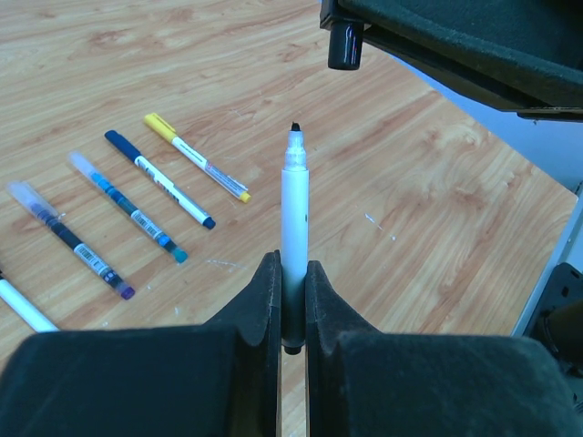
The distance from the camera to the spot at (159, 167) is 34.6 centimeters.
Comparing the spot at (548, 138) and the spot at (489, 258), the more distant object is the spot at (548, 138).
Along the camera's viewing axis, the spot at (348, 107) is 47.3 centimeters out.
